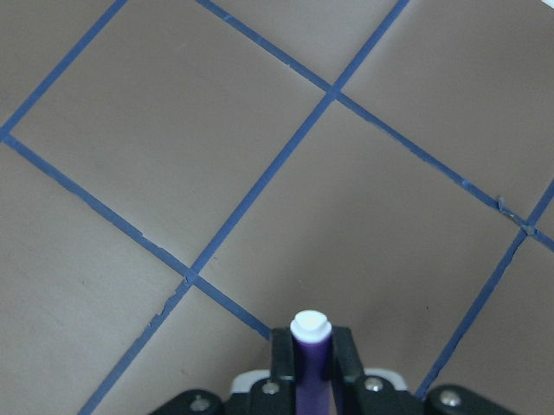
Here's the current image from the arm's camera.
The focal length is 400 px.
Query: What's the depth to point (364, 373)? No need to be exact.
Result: 124 mm.
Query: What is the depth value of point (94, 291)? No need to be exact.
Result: 379 mm.
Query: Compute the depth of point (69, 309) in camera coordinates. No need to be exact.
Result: 375 mm.
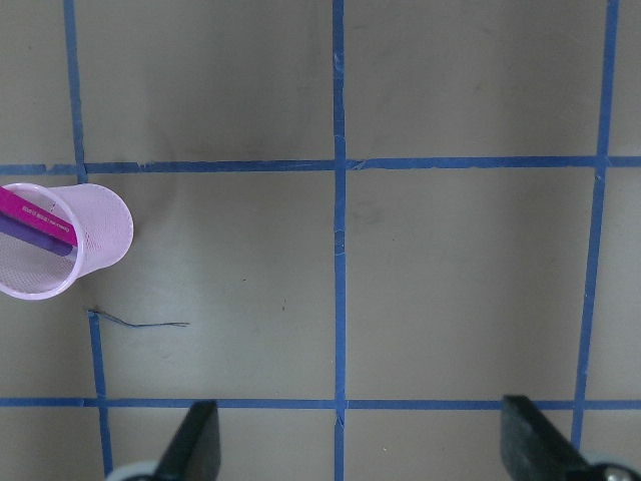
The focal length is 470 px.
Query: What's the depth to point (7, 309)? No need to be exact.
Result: 469 mm.
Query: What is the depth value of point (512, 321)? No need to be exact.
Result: 452 mm.
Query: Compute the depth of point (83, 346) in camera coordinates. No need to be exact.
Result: 472 mm.
